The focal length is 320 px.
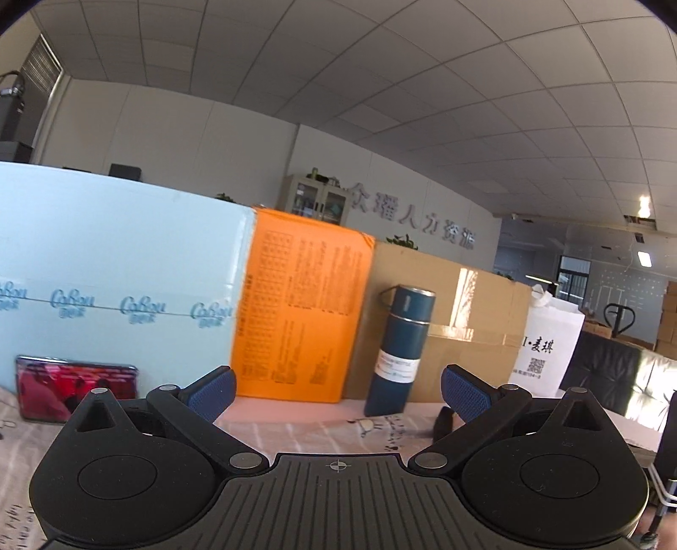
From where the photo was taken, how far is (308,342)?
1.574 ft

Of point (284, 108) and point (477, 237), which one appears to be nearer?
point (284, 108)

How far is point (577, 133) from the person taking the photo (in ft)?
6.636

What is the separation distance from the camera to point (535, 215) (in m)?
4.911

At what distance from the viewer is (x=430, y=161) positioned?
164.08 inches

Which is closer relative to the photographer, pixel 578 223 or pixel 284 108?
pixel 284 108

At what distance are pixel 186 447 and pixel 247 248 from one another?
33.6 cm

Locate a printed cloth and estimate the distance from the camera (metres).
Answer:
(322, 436), 0.379 metres

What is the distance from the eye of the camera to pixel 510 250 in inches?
233.39

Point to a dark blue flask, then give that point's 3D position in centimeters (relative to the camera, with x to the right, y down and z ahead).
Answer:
(400,351), at (8.9, 8.9, 45.7)

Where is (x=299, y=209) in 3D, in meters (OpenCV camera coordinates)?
(-0.496, -1.002, 3.756)

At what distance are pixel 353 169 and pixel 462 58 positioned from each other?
8.548 ft

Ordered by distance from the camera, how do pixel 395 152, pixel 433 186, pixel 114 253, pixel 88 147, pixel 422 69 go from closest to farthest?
pixel 114 253 → pixel 422 69 → pixel 88 147 → pixel 395 152 → pixel 433 186

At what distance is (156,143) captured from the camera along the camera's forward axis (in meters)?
3.061

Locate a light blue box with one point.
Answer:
(114,279)

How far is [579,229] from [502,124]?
3.317m

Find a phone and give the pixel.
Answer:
[72,389]

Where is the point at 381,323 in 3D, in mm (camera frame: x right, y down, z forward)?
(68, 53, 519)

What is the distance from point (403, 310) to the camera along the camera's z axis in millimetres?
453

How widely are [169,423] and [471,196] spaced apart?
593.6 cm

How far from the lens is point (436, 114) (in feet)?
9.127
